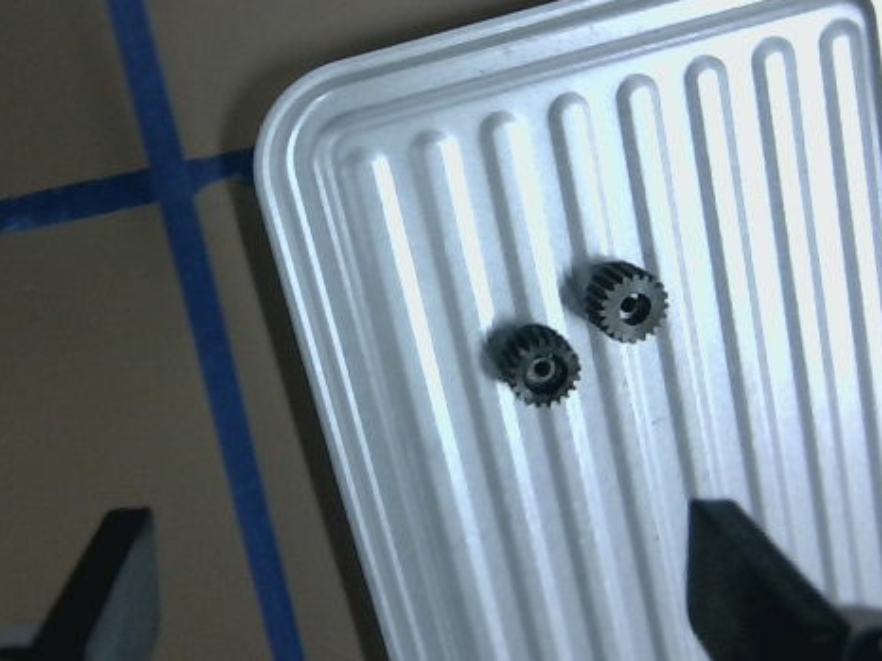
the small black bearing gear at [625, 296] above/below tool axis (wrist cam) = up: 22 mm
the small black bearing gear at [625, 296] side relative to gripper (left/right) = right
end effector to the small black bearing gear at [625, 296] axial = 95 mm
